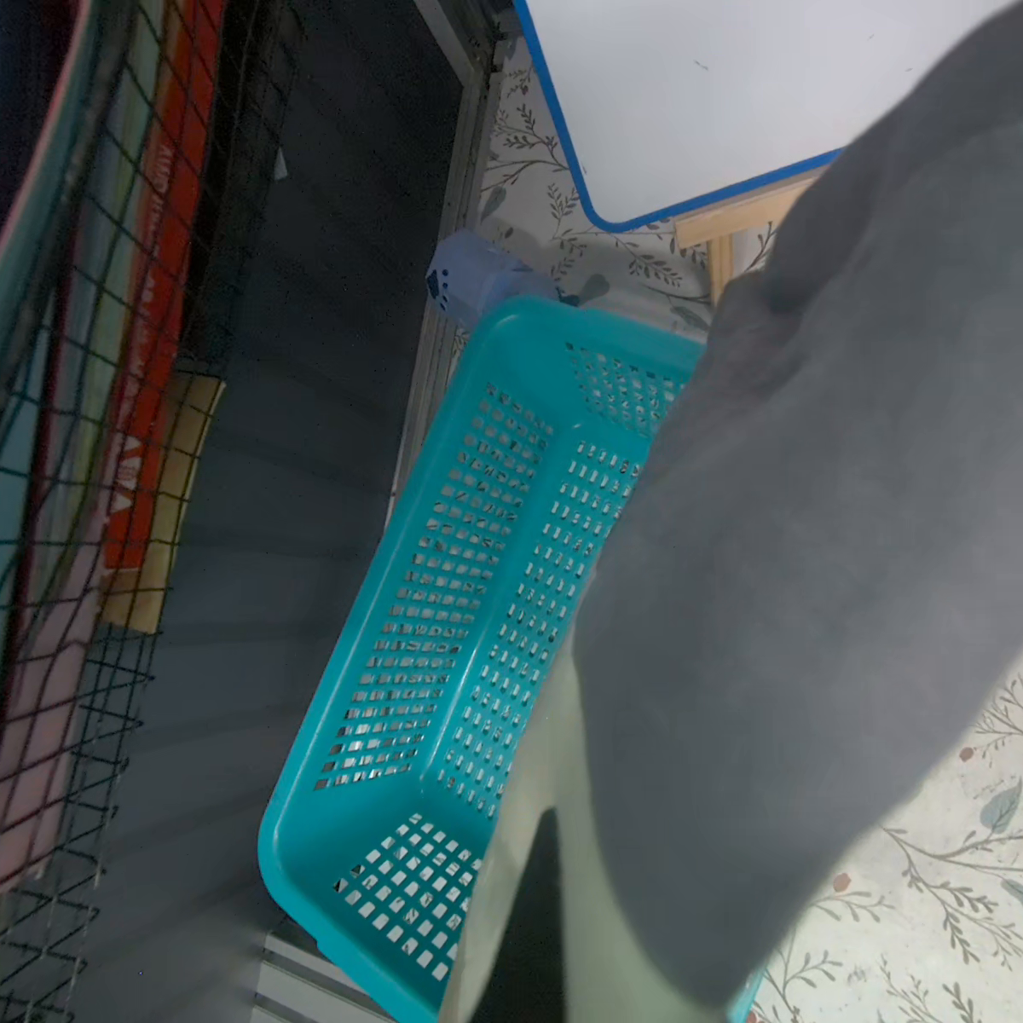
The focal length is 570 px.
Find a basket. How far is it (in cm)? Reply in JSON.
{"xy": [388, 620], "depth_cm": 34.1}
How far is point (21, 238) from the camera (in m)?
0.101
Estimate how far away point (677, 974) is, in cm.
6.3
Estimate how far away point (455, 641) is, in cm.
40.0
